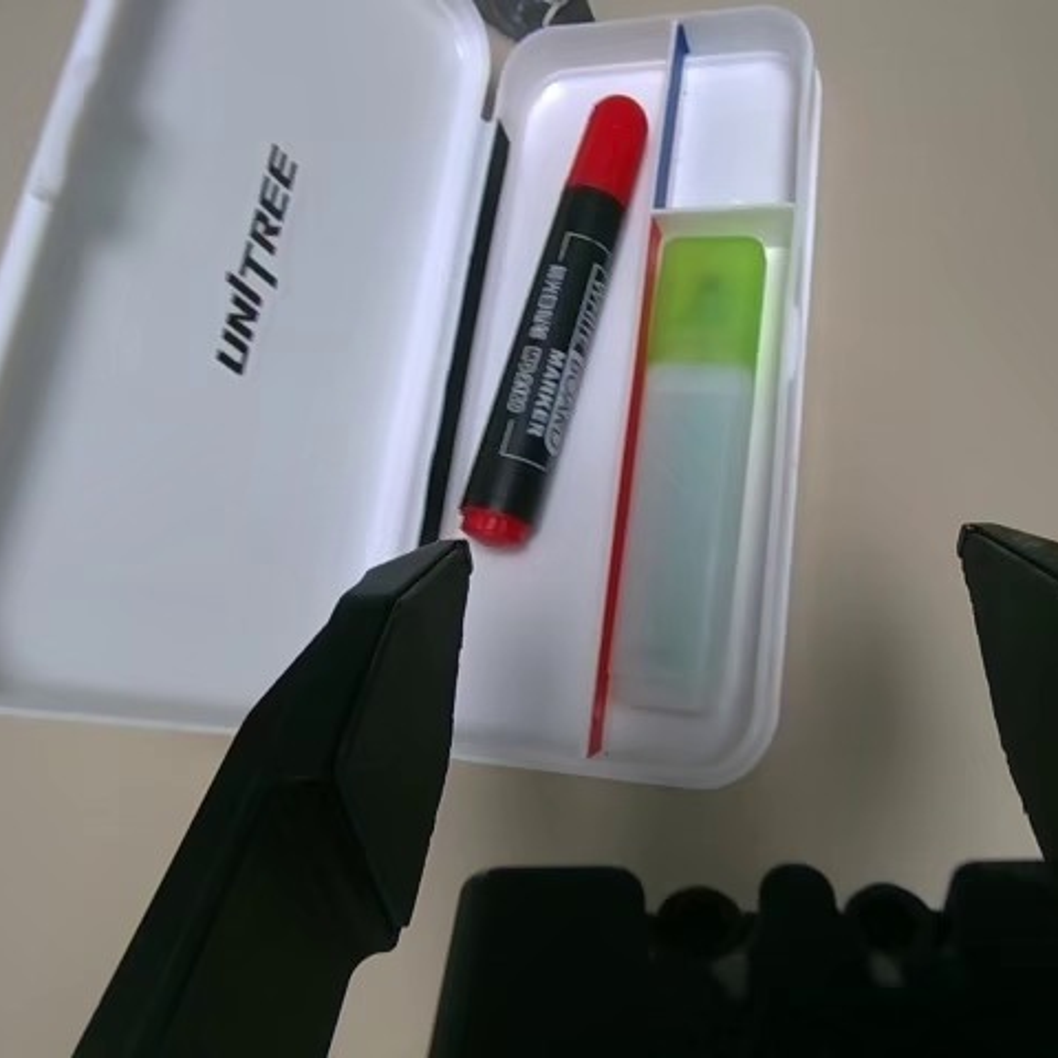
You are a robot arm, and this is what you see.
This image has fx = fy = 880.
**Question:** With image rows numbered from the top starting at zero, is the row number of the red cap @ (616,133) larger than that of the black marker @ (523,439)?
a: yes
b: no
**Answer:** b

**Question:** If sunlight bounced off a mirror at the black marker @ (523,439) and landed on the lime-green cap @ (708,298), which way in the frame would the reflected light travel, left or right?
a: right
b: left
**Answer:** a

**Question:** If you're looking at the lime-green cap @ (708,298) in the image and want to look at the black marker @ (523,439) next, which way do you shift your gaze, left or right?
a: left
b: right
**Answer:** a

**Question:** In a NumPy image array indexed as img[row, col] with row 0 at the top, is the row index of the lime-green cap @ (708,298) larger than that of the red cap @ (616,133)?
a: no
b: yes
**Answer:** b

